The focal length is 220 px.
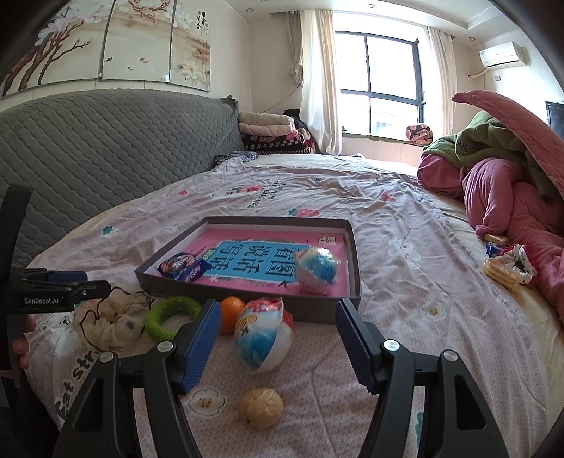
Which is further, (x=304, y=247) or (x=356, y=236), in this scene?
(x=356, y=236)

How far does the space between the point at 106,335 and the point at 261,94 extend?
10.028 feet

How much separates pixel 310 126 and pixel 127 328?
2701 millimetres

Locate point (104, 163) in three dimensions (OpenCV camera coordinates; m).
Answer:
(-0.700, -0.331, 0.602)

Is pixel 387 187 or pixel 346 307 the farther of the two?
pixel 387 187

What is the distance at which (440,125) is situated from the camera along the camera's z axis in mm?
1906

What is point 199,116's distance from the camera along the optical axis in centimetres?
120.1

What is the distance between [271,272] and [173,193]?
0.597 meters

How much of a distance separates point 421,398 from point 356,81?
3.803 meters

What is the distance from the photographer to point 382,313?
0.708ft

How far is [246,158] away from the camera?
1463 millimetres

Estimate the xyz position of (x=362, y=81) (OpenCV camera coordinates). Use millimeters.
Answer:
(1311, -2612, 2495)

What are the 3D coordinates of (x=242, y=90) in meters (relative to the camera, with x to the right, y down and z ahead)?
(-0.460, -1.937, 2.137)

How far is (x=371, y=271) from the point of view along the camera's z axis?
29.5 centimetres

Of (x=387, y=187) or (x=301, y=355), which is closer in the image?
(x=301, y=355)

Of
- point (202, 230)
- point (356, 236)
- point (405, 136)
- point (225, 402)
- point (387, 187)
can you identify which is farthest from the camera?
point (405, 136)

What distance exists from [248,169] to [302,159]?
613 millimetres

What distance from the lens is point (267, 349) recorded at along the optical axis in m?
0.146

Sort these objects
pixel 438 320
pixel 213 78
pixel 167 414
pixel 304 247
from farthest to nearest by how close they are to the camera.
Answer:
pixel 213 78
pixel 304 247
pixel 438 320
pixel 167 414

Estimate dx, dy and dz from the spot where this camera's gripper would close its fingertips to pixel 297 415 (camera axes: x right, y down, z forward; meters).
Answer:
(0.013, 0.095, 0.002)

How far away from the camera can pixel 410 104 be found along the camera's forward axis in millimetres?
2440

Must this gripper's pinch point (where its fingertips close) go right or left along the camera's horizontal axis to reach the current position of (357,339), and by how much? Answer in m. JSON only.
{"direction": "right", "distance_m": 0.032}

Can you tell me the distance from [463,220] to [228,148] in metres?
1.620

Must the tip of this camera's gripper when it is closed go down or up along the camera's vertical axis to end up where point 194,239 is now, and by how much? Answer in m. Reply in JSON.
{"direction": "up", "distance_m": 0.052}

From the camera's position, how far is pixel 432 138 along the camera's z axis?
6.903ft

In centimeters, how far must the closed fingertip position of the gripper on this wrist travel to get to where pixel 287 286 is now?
14.5

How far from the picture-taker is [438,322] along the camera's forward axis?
0.638ft
